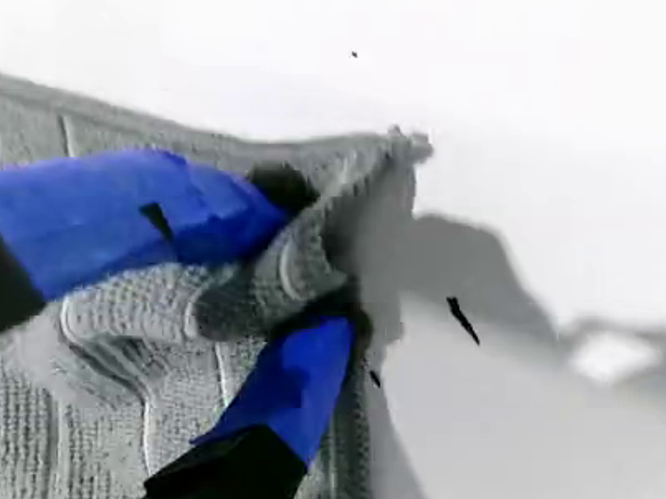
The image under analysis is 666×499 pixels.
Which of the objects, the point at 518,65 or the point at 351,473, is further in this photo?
the point at 351,473

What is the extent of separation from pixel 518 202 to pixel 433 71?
2.6 cm

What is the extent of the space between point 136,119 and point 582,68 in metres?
0.093

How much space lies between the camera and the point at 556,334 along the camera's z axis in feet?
0.406

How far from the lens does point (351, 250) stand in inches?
5.45

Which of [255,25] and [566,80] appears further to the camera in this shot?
[255,25]

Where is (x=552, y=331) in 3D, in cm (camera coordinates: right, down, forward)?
(3.7, 1.4, 12.4)

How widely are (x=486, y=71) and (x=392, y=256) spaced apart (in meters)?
0.037

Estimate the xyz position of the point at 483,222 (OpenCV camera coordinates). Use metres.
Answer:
(0.026, -0.005, 0.126)

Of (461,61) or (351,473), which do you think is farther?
(351,473)

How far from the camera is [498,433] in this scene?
13.5 cm

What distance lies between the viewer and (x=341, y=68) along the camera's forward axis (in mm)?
133

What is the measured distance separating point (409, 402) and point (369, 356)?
0.012 meters

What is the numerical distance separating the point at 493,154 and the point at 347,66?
0.101 feet

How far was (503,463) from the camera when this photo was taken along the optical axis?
13.6 centimetres

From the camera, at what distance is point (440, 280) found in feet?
0.435

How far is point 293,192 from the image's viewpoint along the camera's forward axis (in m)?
0.139

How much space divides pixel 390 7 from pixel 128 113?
65 millimetres

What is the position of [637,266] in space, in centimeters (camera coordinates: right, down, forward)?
(4.8, 0.3, 11.4)

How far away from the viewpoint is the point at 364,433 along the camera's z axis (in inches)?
5.91

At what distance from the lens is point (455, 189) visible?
127 millimetres
